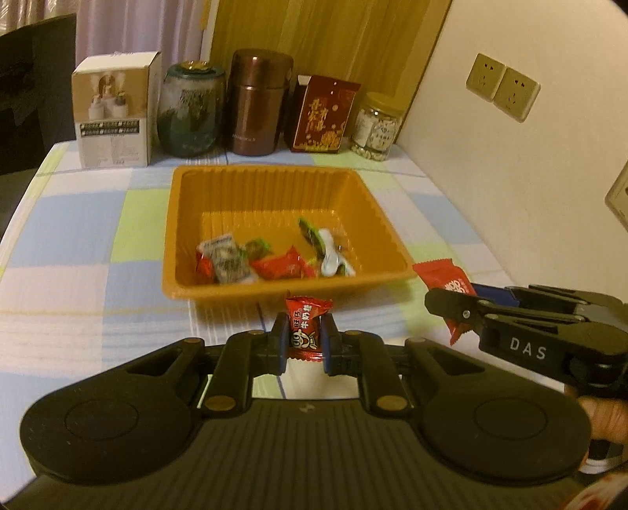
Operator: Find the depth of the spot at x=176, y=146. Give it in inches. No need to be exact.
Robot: ~18 in
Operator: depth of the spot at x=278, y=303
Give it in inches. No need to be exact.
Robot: ~13 in
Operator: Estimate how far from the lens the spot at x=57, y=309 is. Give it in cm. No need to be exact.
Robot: ~24 cm
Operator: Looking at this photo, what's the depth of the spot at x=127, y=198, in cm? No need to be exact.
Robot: ~38 cm
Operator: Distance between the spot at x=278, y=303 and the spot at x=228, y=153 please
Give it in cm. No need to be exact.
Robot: ~33 cm
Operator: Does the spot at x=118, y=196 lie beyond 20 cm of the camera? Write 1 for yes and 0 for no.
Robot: 1
